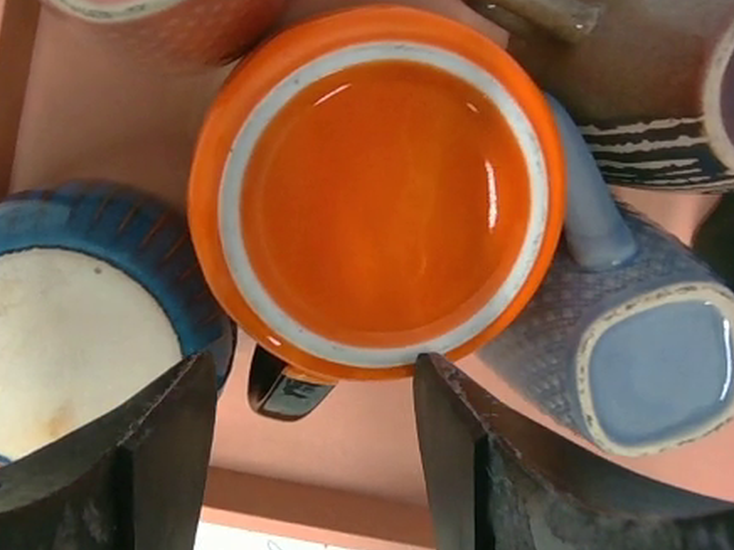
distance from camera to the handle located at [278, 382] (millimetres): 172
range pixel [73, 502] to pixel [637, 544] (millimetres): 55
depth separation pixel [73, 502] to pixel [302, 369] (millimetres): 82
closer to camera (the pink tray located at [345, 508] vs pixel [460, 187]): pixel [460, 187]
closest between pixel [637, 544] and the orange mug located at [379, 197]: pixel [637, 544]
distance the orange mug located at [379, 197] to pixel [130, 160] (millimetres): 111
